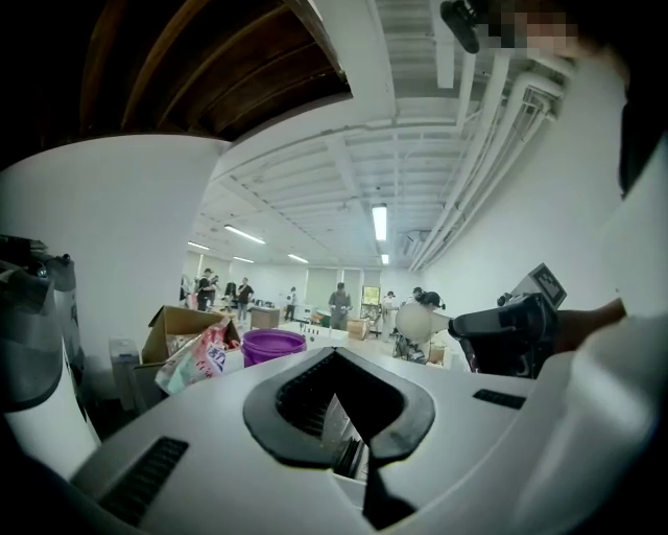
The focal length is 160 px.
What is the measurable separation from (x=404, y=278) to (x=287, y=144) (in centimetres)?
443.7

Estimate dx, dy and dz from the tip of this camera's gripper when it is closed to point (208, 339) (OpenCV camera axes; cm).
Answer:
(-33.4, 13.1, 22.4)

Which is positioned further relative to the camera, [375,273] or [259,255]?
[375,273]

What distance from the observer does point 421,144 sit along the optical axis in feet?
3.960

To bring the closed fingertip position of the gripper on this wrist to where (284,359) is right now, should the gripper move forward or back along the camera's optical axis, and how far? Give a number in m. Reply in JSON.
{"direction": "back", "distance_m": 0.021}

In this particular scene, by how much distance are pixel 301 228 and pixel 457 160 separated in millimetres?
3279

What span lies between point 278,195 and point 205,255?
306.3cm

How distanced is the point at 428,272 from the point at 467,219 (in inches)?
108.93

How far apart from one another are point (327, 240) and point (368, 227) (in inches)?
71.91

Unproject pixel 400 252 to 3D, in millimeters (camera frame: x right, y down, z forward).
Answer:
(1967, -488, 4314)

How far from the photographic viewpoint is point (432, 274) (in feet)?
12.097

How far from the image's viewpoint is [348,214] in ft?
9.331

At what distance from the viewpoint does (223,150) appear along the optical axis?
4.033 ft

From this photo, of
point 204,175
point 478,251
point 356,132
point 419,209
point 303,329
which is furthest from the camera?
point 303,329

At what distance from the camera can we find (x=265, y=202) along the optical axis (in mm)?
2639

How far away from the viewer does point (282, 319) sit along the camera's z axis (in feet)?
14.493

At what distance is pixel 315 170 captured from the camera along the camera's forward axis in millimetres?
1825

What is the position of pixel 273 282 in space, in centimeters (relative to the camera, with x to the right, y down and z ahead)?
(-170.1, 39.3, 447.9)

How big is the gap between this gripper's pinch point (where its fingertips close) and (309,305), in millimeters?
4875

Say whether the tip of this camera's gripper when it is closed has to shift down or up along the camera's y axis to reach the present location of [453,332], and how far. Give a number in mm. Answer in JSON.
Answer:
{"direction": "down", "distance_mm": 26}

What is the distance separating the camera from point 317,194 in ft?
7.740

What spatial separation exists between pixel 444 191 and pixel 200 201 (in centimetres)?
265.5

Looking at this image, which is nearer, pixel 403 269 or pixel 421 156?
pixel 421 156

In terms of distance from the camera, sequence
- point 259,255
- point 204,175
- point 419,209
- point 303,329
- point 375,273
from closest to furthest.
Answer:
point 204,175
point 419,209
point 303,329
point 259,255
point 375,273

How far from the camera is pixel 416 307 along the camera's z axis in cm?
18.7

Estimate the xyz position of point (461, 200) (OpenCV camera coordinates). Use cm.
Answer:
(151.6, -80.9, 145.0)

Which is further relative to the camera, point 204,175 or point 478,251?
point 478,251
